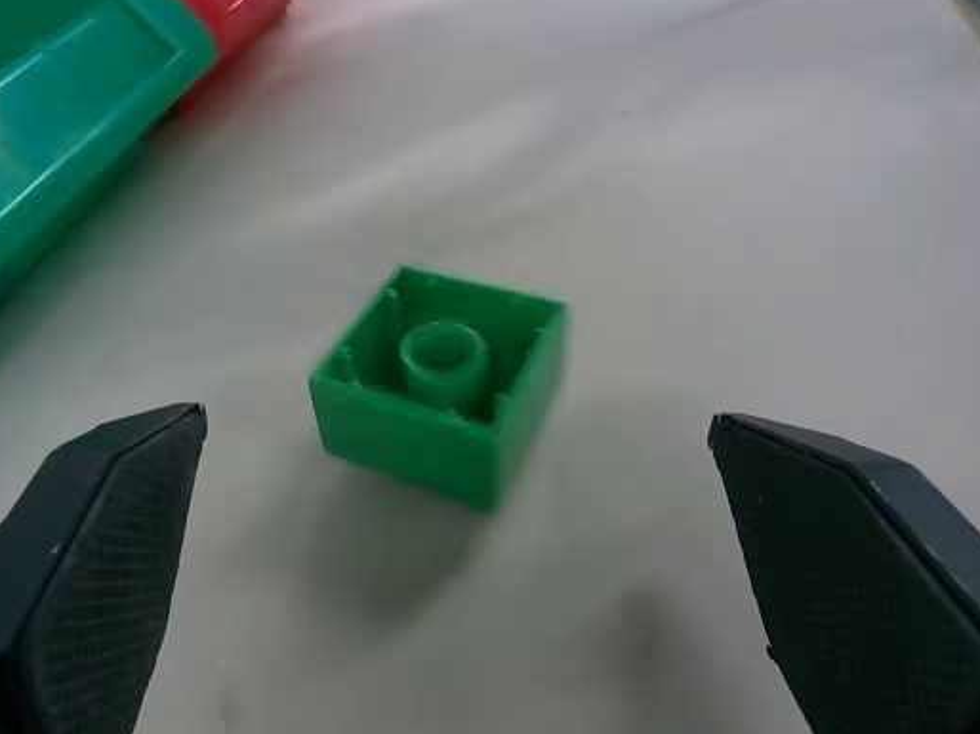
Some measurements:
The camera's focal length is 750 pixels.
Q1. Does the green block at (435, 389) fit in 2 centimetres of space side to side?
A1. nope

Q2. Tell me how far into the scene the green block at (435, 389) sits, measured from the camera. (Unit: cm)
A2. The green block at (435, 389) sits about 12.1 centimetres away.

